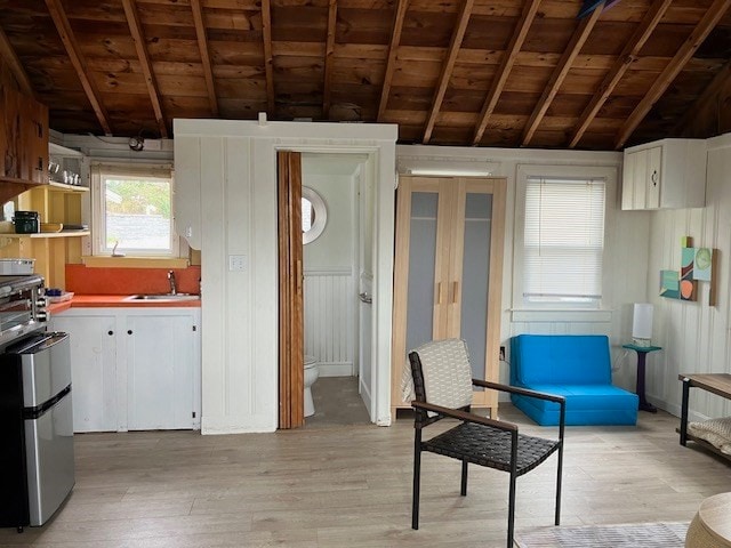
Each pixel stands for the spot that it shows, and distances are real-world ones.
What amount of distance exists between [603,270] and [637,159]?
985 mm

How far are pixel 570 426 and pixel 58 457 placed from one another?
3475 mm

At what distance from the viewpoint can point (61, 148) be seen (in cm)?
418

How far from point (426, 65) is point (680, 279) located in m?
2.64

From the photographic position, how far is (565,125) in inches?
191

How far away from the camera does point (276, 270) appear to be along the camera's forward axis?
14.0ft

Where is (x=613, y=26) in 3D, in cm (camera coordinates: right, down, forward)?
(170, -169, 400)

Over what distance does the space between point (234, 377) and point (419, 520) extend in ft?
5.94

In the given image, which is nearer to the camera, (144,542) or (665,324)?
(144,542)

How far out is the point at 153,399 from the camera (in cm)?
420

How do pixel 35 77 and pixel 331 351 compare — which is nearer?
pixel 35 77

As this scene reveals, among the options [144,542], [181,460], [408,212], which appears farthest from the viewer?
[408,212]

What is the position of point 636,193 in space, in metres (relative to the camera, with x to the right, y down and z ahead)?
(2.21, -0.66, 4.76)

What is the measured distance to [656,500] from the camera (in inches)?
128

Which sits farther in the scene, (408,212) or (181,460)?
(408,212)

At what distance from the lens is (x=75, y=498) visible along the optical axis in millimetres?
3213

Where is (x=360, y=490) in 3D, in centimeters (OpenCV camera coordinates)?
(-3, 123, 333)

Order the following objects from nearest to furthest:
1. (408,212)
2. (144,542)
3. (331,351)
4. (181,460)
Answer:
(144,542), (181,460), (408,212), (331,351)

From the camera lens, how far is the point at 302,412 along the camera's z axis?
4.32 m

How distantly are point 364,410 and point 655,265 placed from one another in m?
2.80

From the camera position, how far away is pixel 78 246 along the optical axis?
462 centimetres

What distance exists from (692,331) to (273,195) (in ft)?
11.2

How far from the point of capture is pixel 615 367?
5199 millimetres
